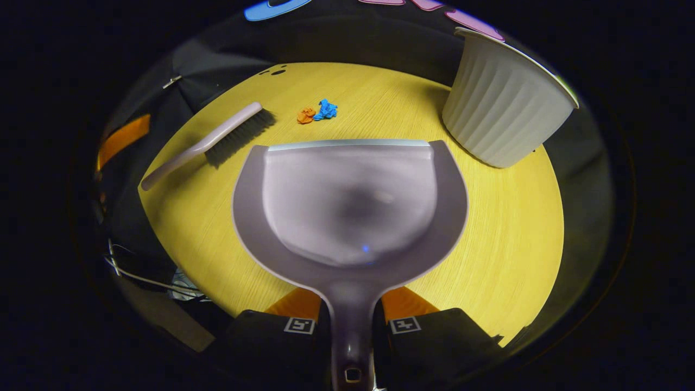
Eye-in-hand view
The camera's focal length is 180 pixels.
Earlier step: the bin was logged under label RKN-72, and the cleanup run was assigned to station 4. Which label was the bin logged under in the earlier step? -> The bin was logged under label RKN-72.
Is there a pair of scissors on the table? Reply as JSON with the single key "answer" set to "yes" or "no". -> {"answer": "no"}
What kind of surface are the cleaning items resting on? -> They are on a yellow, wood-grained tabletop.
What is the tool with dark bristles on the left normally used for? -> Sweeping up debris
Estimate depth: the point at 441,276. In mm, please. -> 160 mm
